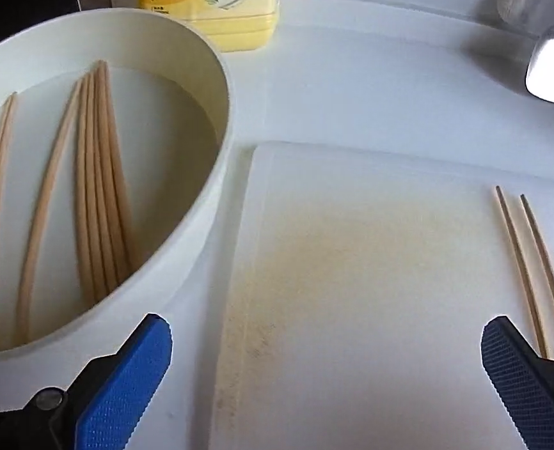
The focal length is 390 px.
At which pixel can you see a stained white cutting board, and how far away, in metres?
(357, 358), 0.207 metres

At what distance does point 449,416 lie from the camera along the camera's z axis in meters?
0.187

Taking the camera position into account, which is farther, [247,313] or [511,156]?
[511,156]

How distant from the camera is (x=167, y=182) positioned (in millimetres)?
252

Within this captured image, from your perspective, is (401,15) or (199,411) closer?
(199,411)

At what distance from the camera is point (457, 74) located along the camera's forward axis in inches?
14.43

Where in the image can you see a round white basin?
(212, 172)

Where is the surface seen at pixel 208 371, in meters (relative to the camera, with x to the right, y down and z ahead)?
(-0.040, 0.082, 0.209)

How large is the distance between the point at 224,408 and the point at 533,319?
0.660 ft

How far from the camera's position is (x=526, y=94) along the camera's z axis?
36.1cm

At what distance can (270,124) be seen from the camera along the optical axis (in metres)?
0.311

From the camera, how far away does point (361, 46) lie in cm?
38.0

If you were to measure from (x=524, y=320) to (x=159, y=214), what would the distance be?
244 mm

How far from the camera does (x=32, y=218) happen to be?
233 millimetres

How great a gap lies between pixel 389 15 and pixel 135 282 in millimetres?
384

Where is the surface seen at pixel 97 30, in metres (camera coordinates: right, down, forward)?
(-0.161, -0.164, 0.285)

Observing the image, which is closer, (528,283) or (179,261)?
(179,261)

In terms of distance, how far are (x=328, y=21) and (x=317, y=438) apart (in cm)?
39.8

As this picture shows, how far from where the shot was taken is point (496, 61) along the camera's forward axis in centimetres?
39.2
